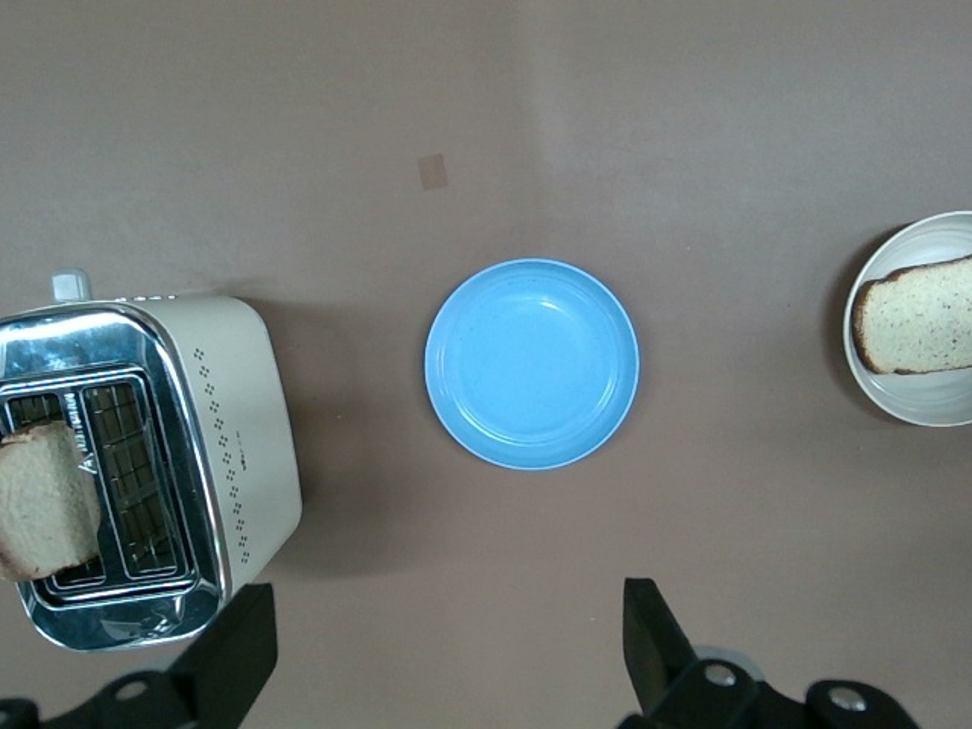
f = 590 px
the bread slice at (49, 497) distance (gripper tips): 36.7cm
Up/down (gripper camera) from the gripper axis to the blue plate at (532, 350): up
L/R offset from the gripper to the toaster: left by 20.9cm
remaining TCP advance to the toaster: 23.1cm
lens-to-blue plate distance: 55.8cm
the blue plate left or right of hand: right
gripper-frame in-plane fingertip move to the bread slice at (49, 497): left by 28.7cm and down by 4.3cm
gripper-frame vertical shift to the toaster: up by 3.4cm
